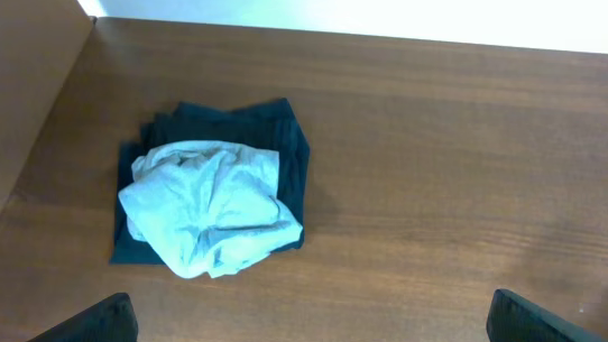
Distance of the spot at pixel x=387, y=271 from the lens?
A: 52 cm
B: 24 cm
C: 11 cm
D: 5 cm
A: 52 cm
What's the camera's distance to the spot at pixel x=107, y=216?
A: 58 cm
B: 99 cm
A: 58 cm
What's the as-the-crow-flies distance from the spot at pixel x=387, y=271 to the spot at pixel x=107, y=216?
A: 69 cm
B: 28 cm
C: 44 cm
C: 44 cm
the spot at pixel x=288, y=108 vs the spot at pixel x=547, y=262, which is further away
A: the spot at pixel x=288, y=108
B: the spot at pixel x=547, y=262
A: the spot at pixel x=288, y=108
